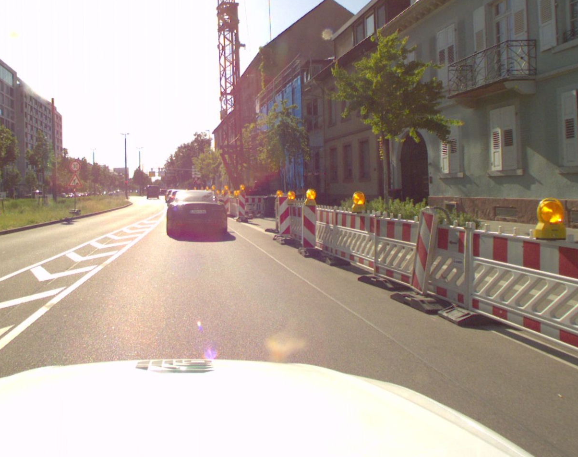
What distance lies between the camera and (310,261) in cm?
992

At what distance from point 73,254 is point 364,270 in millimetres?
6286

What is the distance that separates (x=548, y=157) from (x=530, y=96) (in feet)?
6.17

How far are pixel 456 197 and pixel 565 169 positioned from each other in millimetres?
4788

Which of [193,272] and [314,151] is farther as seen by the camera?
[314,151]

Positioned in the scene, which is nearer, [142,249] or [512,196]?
[142,249]

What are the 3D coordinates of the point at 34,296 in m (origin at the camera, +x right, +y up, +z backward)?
(-3.58, -0.99, -6.02)

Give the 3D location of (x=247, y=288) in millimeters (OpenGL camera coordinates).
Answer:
(-673, -876, -7049)

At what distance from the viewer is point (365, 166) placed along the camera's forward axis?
2716cm

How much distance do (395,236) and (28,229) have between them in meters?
13.3

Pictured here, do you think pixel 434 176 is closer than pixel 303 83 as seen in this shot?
Yes

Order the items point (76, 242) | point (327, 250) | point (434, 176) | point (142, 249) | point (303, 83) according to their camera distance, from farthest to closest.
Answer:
point (303, 83) → point (434, 176) → point (76, 242) → point (142, 249) → point (327, 250)

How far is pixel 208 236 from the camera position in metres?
14.3

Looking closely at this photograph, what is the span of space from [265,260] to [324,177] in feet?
76.5

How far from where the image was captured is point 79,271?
8.00 metres

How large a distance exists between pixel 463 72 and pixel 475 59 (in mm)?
728

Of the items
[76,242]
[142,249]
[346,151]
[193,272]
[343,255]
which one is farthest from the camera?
[346,151]

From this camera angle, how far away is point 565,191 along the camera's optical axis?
15.1 m

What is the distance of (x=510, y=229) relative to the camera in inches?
589

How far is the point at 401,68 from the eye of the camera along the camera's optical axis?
15648mm

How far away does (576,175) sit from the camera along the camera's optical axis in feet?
48.2

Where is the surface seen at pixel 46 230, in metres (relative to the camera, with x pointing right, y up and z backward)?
(-8.82, -0.16, -15.45)

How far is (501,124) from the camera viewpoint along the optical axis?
1690 cm
